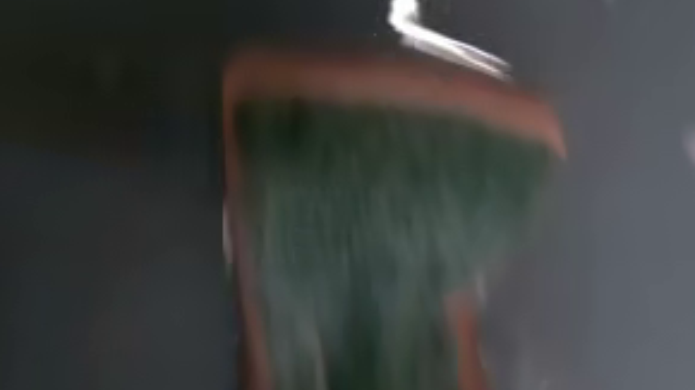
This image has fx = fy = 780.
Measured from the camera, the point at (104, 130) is 13 cm away.
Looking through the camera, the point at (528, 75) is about 13 cm away.
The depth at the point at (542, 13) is 13 cm.
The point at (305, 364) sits 13 cm from the camera.
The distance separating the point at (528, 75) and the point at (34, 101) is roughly 8 cm.
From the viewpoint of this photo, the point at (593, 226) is 14 cm away.
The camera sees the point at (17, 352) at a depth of 15 cm.
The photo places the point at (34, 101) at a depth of 13 cm.
